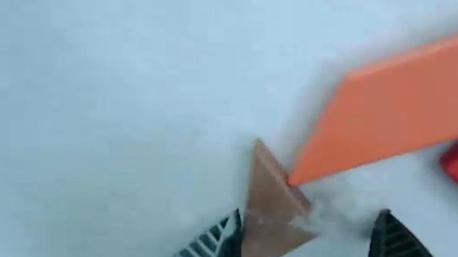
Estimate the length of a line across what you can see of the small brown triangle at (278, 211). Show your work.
Actual size ≈ 1.9 cm
Edge pixels: (246, 208), (305, 214)
Size in the image = √((305 − 246)² + (214 − 208)²) = 59 px
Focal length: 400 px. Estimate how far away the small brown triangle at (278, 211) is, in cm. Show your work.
Distance from the camera = focal length × actual size ÷ size in the image = 400 × 1.9 ÷ 59 = 12.9 cm
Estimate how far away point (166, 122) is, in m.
0.127
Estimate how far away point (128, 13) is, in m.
0.117
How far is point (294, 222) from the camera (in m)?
0.128
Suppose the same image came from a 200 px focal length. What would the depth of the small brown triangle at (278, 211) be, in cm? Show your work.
Distance from the camera = focal length × actual size ÷ size in the image = 200 × 1.9 ÷ 59 = 6.4 cm
